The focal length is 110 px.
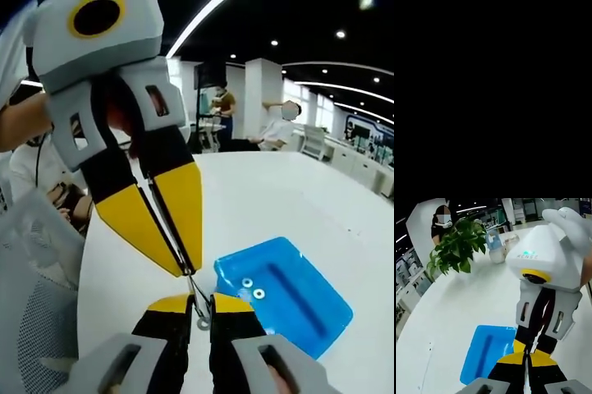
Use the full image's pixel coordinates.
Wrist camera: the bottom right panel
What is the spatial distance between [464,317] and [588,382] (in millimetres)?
458

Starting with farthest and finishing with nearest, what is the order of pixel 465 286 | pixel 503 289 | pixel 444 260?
pixel 465 286 → pixel 444 260 → pixel 503 289

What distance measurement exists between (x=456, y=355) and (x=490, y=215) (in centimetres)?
519.7

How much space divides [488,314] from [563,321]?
0.31 meters

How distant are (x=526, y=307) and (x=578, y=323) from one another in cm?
20.9

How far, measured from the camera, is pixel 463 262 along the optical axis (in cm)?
55.3

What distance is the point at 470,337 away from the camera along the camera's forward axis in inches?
14.36

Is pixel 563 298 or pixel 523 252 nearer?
pixel 523 252

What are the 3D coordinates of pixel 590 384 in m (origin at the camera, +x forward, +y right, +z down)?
(0.117, 0.186, 0.201)

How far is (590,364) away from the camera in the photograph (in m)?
0.15

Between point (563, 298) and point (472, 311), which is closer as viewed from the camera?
point (563, 298)

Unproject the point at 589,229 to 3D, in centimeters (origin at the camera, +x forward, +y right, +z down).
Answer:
(5.7, 7.5, -5.9)

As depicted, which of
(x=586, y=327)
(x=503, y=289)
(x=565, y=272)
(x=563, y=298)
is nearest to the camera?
(x=565, y=272)

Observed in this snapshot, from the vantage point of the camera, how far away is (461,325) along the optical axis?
42.5cm

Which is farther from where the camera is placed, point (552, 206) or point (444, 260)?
point (552, 206)

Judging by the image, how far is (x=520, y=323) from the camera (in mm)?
152

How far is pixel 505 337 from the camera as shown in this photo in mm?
298

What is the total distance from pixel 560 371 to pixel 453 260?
0.59 metres

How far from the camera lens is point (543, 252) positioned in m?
0.08

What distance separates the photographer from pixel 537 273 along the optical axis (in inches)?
3.34

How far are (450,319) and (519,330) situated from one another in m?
0.40

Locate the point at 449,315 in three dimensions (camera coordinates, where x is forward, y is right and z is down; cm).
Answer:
(50.4, -21.4, 8.6)

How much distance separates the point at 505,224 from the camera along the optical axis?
1.66 metres
